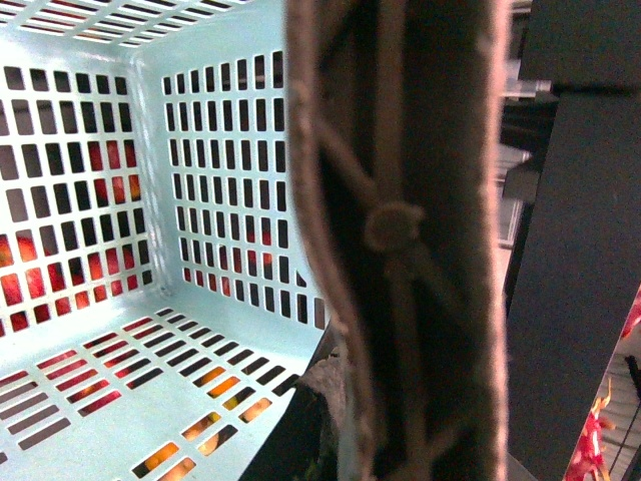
What distance is point (213, 61) from the camera at? From the lens, point (213, 61) is about 271 millimetres away.
does point (263, 209) exceed 600 millimetres in distance from the camera No.
What is the depth value of point (76, 77)? Point (76, 77) lies at roughly 274 millimetres from the camera.
What distance is there between point (76, 77) and point (44, 178)? Between point (76, 77) and point (44, 178), the distance is 74 millimetres.
I'm trying to figure out how much farther back point (200, 307) is than point (44, 178). Any idea? In this image, point (200, 307) is behind point (44, 178) by roughly 62 millimetres.
Measure how far point (263, 209) and point (213, 61) are from each other. The distance separating point (263, 209) and point (213, 61) is roughly 106 millimetres.
